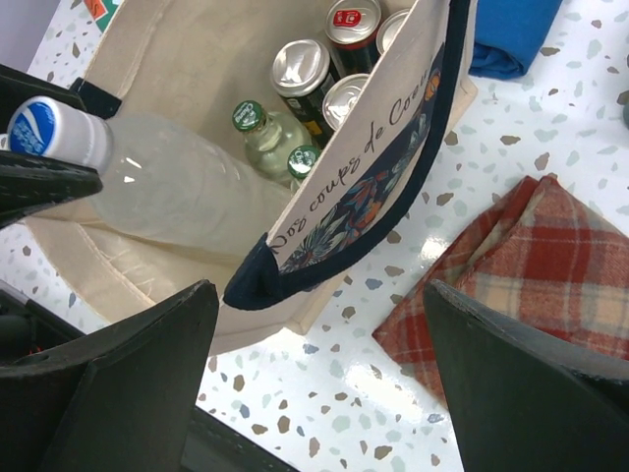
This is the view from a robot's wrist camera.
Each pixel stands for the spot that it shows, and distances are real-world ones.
<question>So how far is point (371, 15) from point (331, 420)?</question>
<answer>40.2 cm</answer>
<question>Camera distance of point (371, 15)?</question>
<answer>33.5 cm</answer>
<question>Please determine how far apart point (249, 365) and point (199, 202) are.</question>
<answer>30.2 cm</answer>
<question>What depth would a depth sensor at the camera report for point (199, 202)?</question>
<answer>20.3 cm</answer>
<question>Is the distance from the camera to point (483, 390) greater than the distance to point (501, 225)? Reply YES or NO.</question>
<answer>NO</answer>
